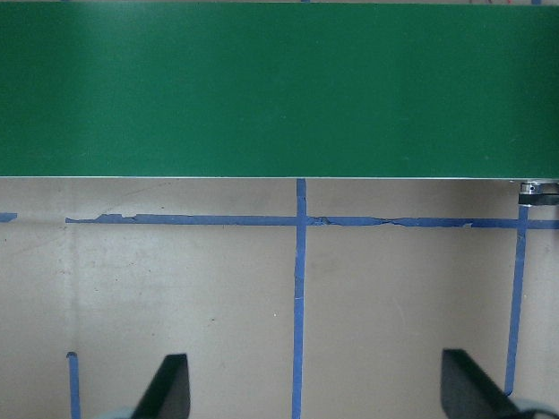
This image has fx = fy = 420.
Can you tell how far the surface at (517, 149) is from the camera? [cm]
36.7 centimetres from the camera.
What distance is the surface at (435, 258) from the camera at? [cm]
That's 44.8 centimetres.
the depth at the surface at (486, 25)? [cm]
I'd estimate 35.8 centimetres.
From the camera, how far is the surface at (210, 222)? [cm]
Around 44.3 centimetres.
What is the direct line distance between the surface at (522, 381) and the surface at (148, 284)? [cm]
About 42.9 centimetres, straight-line.
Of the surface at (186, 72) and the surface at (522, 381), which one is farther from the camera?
The surface at (522, 381), I'd say.
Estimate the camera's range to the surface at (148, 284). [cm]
44.9 centimetres.
